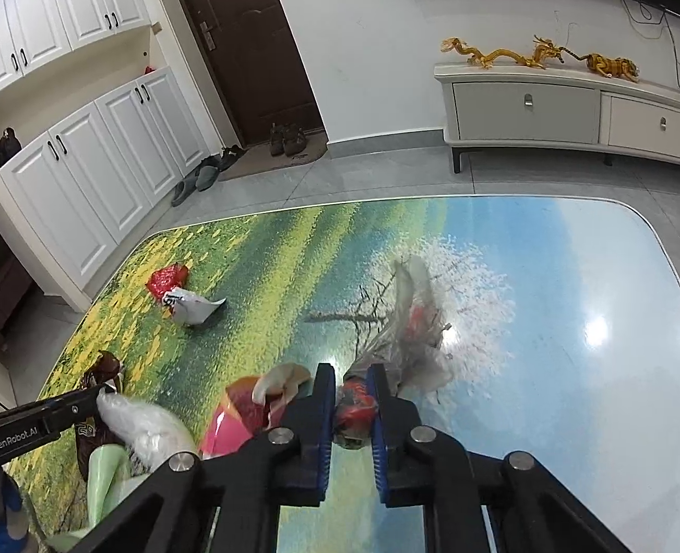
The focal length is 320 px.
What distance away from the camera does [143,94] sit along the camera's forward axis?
5.171 ft

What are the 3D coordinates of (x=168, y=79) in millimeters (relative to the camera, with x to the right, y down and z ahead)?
(-1230, -1425, 1745)

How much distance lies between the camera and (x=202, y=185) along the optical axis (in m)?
1.930

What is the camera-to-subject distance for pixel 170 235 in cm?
37.9

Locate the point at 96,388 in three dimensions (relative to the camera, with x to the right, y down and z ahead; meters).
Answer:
(-0.166, 0.073, 0.161)

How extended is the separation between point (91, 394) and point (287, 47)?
2.228m

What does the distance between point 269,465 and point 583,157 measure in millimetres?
1555

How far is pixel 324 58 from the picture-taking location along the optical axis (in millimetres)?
1240

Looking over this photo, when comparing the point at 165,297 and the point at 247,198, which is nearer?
the point at 165,297

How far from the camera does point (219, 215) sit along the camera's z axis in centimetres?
154.7

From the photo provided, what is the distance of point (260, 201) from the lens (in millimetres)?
1506

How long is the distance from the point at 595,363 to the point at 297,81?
227.9 cm

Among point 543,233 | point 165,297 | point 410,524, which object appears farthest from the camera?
point 165,297

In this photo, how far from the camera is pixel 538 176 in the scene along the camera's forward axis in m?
1.018

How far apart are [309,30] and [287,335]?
1506 millimetres

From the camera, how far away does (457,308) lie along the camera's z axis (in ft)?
0.564

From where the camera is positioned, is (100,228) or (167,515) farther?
(100,228)

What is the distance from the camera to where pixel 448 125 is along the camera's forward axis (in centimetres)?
105.3

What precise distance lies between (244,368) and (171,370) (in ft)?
0.220

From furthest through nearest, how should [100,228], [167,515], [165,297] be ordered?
1. [100,228]
2. [165,297]
3. [167,515]

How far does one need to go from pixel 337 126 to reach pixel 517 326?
1567 mm

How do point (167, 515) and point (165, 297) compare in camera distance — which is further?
point (165, 297)

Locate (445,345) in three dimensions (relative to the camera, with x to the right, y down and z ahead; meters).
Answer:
(0.055, 0.036, 0.158)
